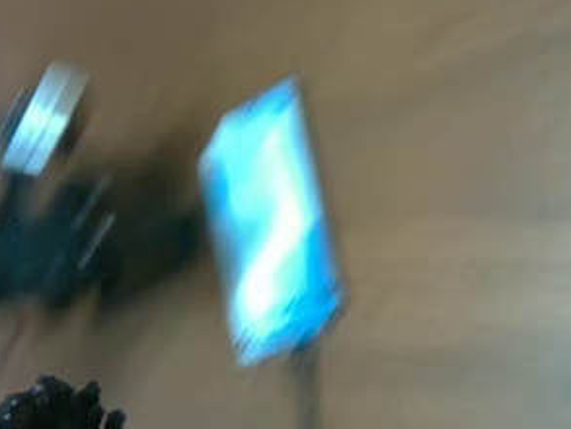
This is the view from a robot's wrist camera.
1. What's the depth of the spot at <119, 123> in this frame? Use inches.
21.9in
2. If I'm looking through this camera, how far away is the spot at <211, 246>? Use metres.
0.467m
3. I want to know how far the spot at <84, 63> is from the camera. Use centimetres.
60.2cm
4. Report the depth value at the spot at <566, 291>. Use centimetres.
30.3cm
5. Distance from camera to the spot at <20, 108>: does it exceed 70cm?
no
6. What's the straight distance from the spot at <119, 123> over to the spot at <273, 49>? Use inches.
6.5in
